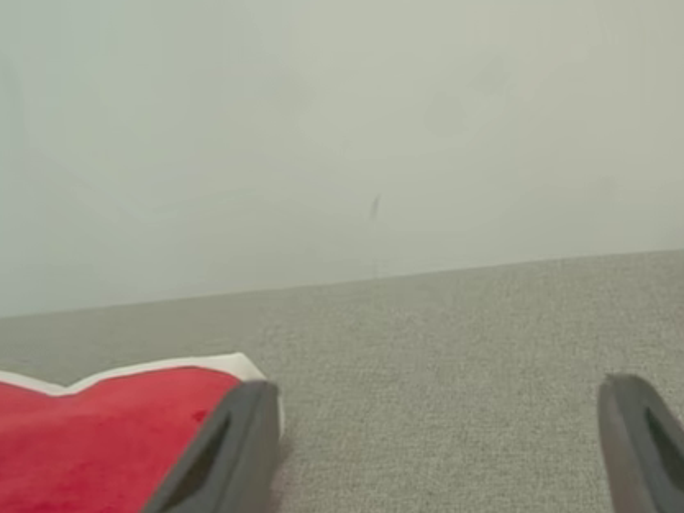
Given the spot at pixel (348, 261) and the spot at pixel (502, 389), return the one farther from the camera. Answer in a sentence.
For the spot at pixel (348, 261) versus the spot at pixel (502, 389), the deeper object is the spot at pixel (348, 261).
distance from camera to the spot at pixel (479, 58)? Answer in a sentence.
Measured from the camera, the spot at pixel (479, 58) is 0.609 meters away.
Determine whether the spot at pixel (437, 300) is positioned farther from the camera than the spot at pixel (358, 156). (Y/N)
N.
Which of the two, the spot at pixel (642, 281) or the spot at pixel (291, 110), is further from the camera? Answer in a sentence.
Between the spot at pixel (642, 281) and the spot at pixel (291, 110), the one lying at greater depth is the spot at pixel (291, 110).
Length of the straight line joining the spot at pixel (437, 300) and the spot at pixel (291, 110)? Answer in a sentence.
The spot at pixel (291, 110) lies at a distance from the spot at pixel (437, 300) of about 0.272 meters.
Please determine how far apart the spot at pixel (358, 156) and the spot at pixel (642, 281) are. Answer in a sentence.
From the spot at pixel (358, 156) to the spot at pixel (642, 281) it is 0.295 meters.
